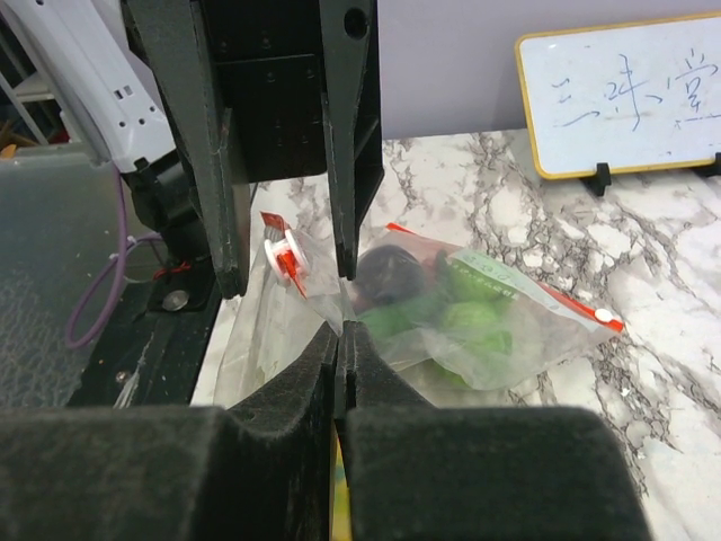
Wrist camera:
> Give the true size of the bag seen at (439, 301) along its longest axis.
8.3 inches.
> Tell me how wide the bag seen at (439, 301) is.
4.8 inches.
> Find the distance between the bag seen at (439, 301) and the camera.
15.0 inches.
